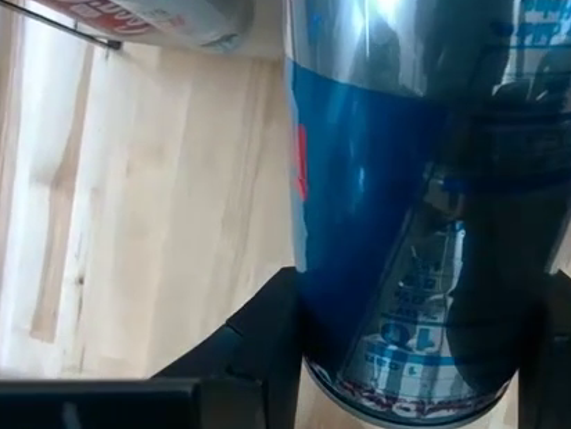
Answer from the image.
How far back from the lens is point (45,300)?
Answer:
Roughly 0.418 m from the viewpoint.
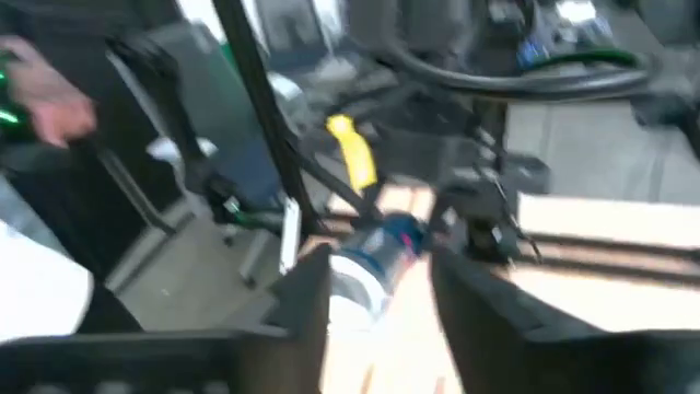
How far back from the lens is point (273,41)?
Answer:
Roughly 3.101 m from the viewpoint.
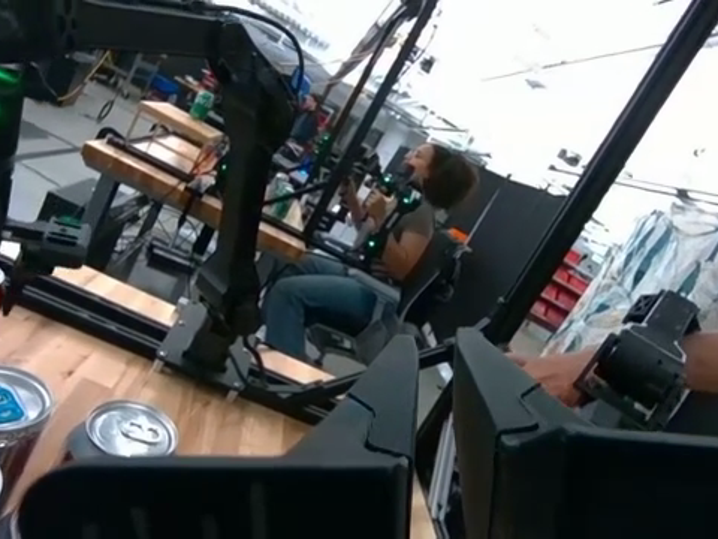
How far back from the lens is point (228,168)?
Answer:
Roughly 0.574 m from the viewpoint.
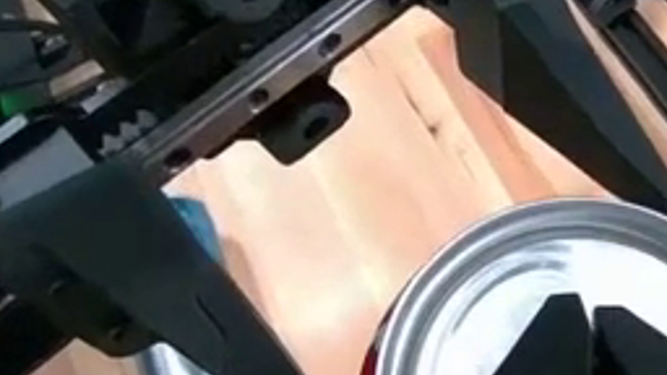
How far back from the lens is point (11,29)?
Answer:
Roughly 0.565 m from the viewpoint.
